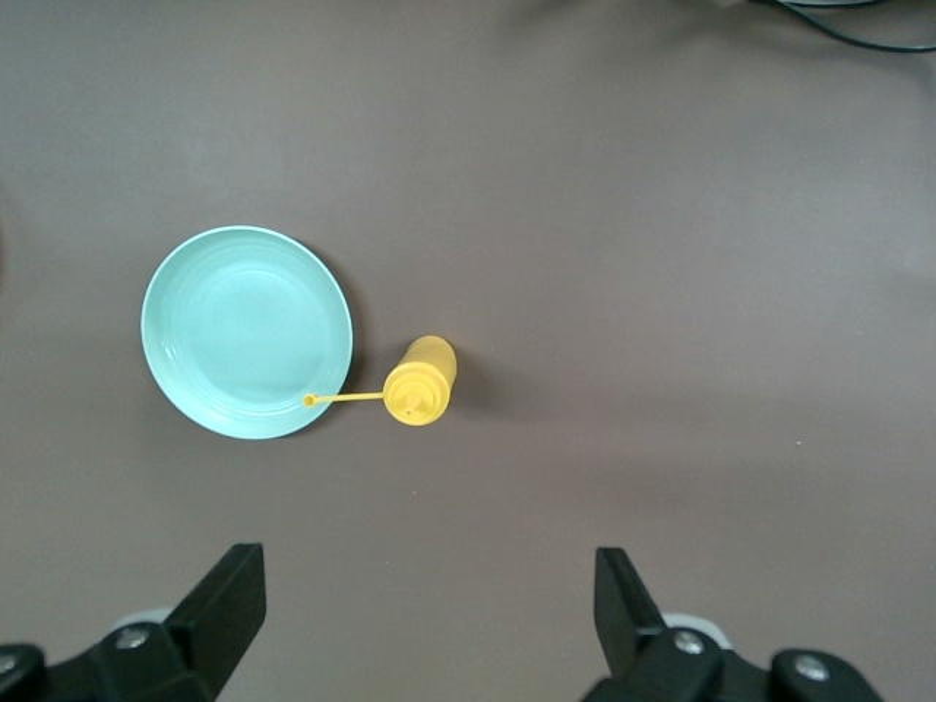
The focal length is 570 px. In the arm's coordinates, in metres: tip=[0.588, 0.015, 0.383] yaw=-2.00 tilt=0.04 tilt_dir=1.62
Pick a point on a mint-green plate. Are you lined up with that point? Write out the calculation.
Mint-green plate: pixel (244, 325)
Where the gripper would land: (470, 361)
Error right in the picture ≈ -0.215 m
Error up in the picture ≈ 0.038 m
Picture right, in the arm's axes = (cos(yaw), sin(yaw)) = (cos(-2.00), sin(-2.00)) = (-0.416, -0.909)
Picture up, in the arm's axes = (-sin(yaw), cos(yaw)) = (0.909, -0.416)
Move = error right · picture right + error up · picture up = -0.215 · (-0.416, -0.909) + 0.038 · (0.909, -0.416) = (0.124, 0.180) m
Goal = tip + move = (0.588, 0.015) + (0.124, 0.180) = (0.712, 0.195) m
Length of the move = √(0.124² + 0.180²) = 0.219 m
Lined up (within 0.02 m)? 0.219 ≥ 0.02, so no
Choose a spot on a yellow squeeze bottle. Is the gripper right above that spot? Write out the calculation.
Yellow squeeze bottle: pixel (417, 388)
Where the gripper would land: (470, 361)
Error right in the picture ≈ -0.033 m
Error up in the picture ≈ 0.005 m, after correcting for the viewing angle (in raw pixels, the point is below the landing spot)
Picture right, in the arm's axes = (cos(yaw), sin(yaw)) = (cos(-2.00), sin(-2.00)) = (-0.416, -0.909)
Picture up, in the arm's axes = (-sin(yaw), cos(yaw)) = (0.909, -0.416)
Move = error right · picture right + error up · picture up = -0.033 · (-0.416, -0.909) + 0.005 · (0.909, -0.416) = (0.018, 0.028) m
Goal = tip + move = (0.588, 0.015) + (0.018, 0.028) = (0.606, 0.043) m
Length of the move = √(0.018² + 0.028²) = 0.033 m
Lined up (within 0.02 m)? 0.033 ≥ 0.02, so no
